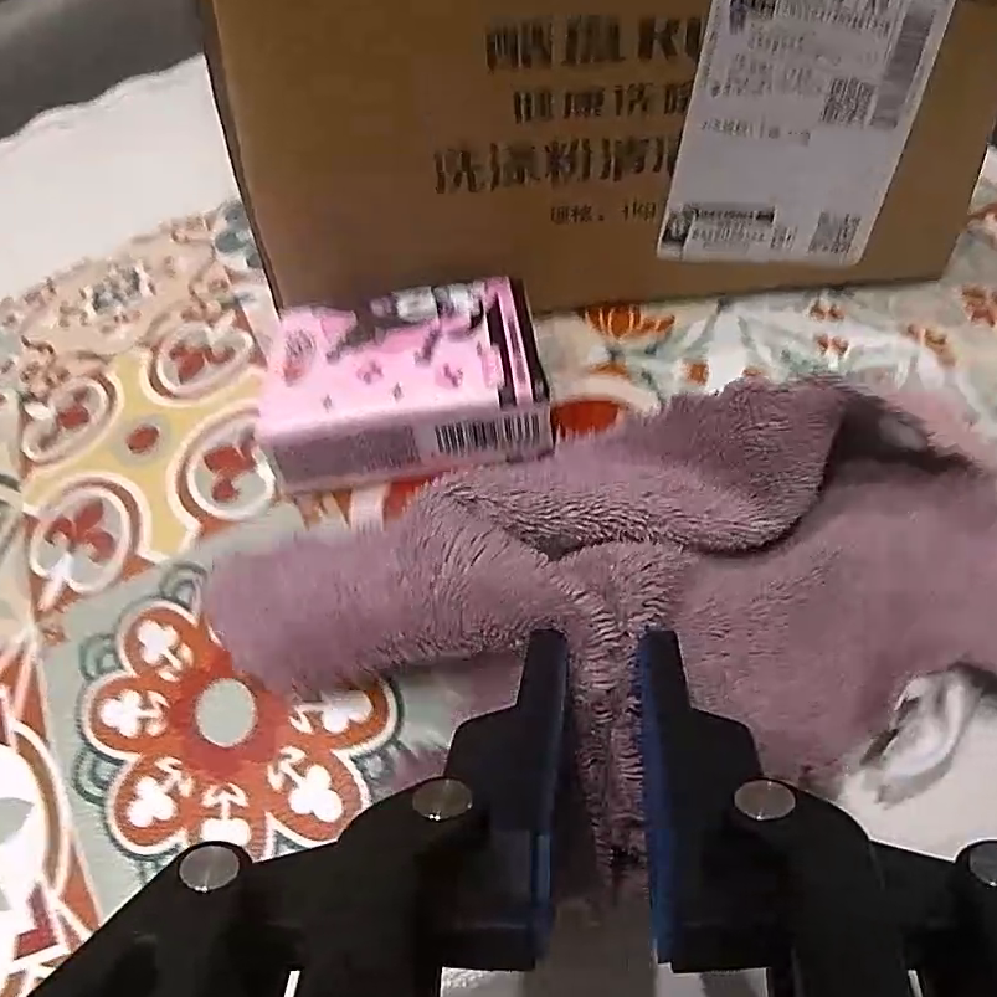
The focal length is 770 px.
<question>Can I get the width of the small pink packet at 426,376? Roughly is fine.</question>
<answer>approx. 7cm</answer>
<question>Quick check: how far is the purple towel at 820,539 from the cardboard box at 455,18? Roughly is fine.</question>
<answer>approx. 14cm</answer>
<question>The small pink packet at 426,376 is how far from the camera? Roughly is fine.</question>
<answer>approx. 18cm</answer>
